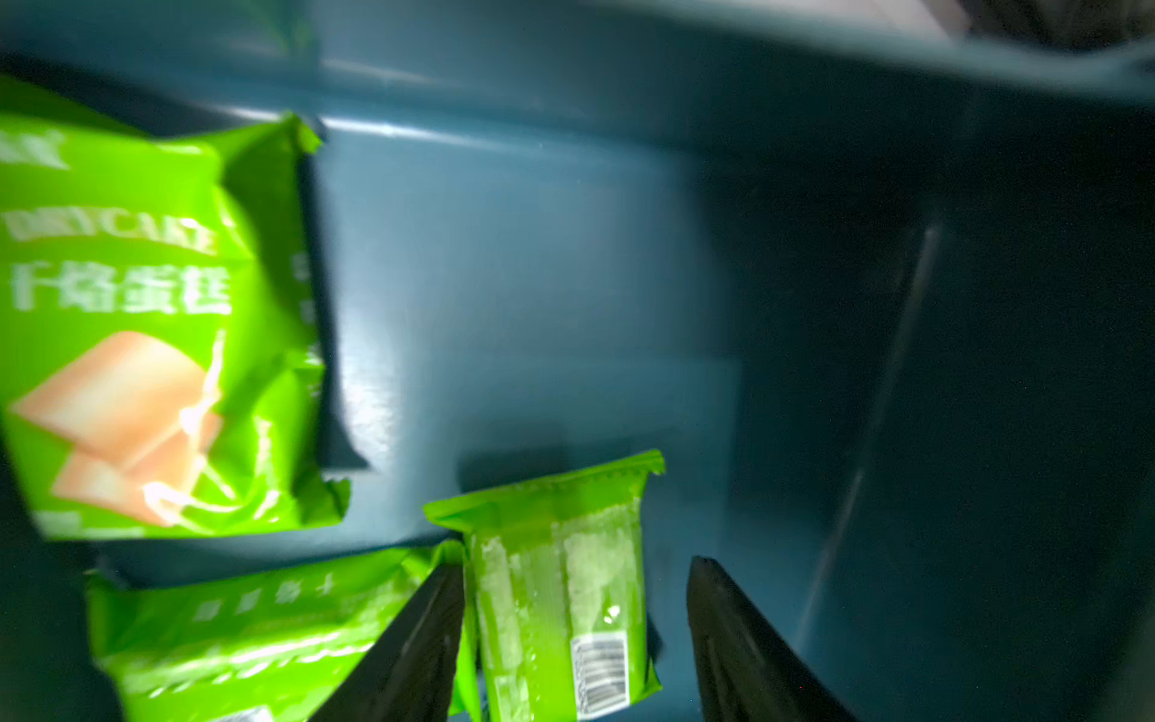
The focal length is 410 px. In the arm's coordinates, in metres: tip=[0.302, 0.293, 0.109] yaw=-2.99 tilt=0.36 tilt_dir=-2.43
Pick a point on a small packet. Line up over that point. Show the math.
Small packet: pixel (563, 594)
Spot straight below the gripper: (570, 574)
Offset right in the picture: about -0.002 m
Offset up in the picture: about -0.006 m
Picture right, in the arm's axes = (cos(yaw), sin(yaw)) = (cos(-2.99), sin(-2.99)) = (-0.989, -0.151)
Picture up, in the arm's axes = (-sin(yaw), cos(yaw)) = (0.151, -0.989)
Move = offset right * picture right + offset up * picture up = -0.002 * (-0.989, -0.151) + (-0.006) * (0.151, -0.989) = (0.001, 0.006) m
Target = tip + move = (0.302, 0.293) + (0.001, 0.006) = (0.303, 0.299) m
Length of the move = sqrt(0.001^2 + 0.006^2) = 0.006 m
Already lined up (within 0.02 m)? 0.006 < 0.02, so yes
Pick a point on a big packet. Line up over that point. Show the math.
Big packet: pixel (145, 343)
Spot straight below the gripper: (570, 574)
Offset right in the picture: about -0.073 m
Offset up in the picture: about 0.058 m
Picture right, in the arm's axes = (cos(yaw), sin(yaw)) = (cos(-2.99), sin(-2.99)) = (-0.989, -0.151)
Picture up, in the arm's axes = (-sin(yaw), cos(yaw)) = (0.151, -0.989)
Move = offset right * picture right + offset up * picture up = -0.073 * (-0.989, -0.151) + 0.058 * (0.151, -0.989) = (0.081, -0.046) m
Target = tip + move = (0.302, 0.293) + (0.081, -0.046) = (0.383, 0.247) m
Length of the move = sqrt(0.081^2 + (-0.046)^2) = 0.093 m
Already lined up (within 0.02 m)? 0.093 >= 0.02, so no
